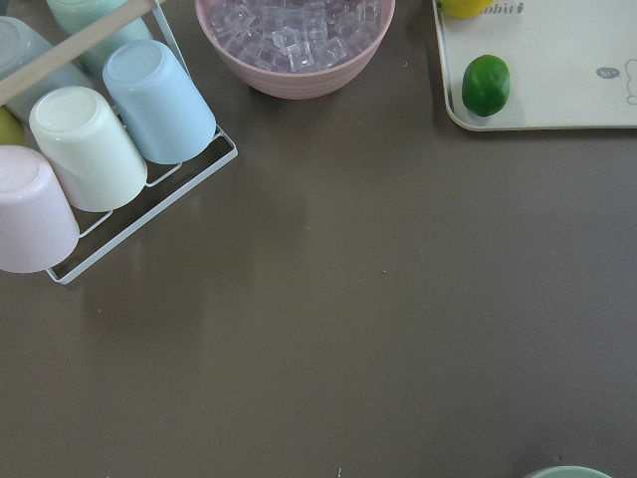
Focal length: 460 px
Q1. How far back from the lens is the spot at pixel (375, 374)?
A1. 44.7 centimeters

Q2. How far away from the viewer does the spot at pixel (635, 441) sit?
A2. 43.4 centimeters

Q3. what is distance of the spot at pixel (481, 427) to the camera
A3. 43.5 centimeters

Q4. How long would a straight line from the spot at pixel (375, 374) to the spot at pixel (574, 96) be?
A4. 39.6 centimeters

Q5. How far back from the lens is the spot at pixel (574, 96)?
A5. 53.8 centimeters

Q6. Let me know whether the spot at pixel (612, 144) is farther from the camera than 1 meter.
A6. no

